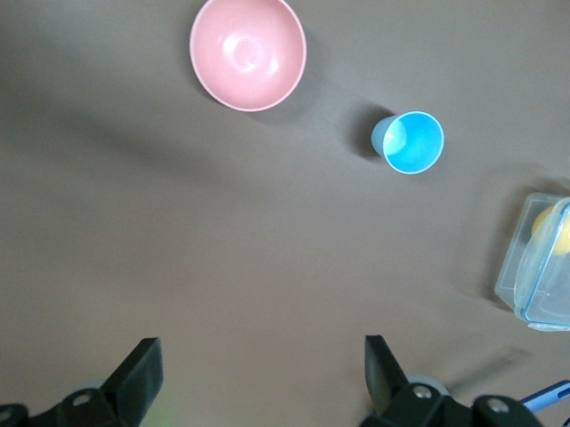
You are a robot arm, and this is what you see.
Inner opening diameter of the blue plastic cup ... 7cm
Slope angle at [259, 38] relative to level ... 16 degrees
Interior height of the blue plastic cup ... 7cm
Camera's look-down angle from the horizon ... 71 degrees
